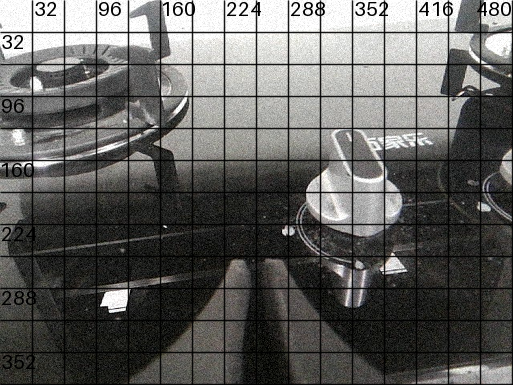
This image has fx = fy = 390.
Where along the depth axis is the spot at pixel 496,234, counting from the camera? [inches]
The camera is separated from the spot at pixel 496,234 by 7.1 in.
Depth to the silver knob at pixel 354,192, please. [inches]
Looking through the camera, the silver knob at pixel 354,192 is about 6.3 in away.
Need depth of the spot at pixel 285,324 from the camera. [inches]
Seen from the camera, the spot at pixel 285,324 lies at a depth of 3.1 in.
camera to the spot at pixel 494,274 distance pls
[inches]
The distance between the lens and the spot at pixel 494,274 is 6.4 in.
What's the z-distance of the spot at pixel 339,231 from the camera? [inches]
The spot at pixel 339,231 is at a depth of 7.1 in.
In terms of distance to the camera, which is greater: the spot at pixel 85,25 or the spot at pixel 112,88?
Measured from the camera, the farther of the spot at pixel 85,25 and the spot at pixel 112,88 is the spot at pixel 85,25.
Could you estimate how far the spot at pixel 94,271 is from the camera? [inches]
The distance from the camera to the spot at pixel 94,271 is 6.9 in.
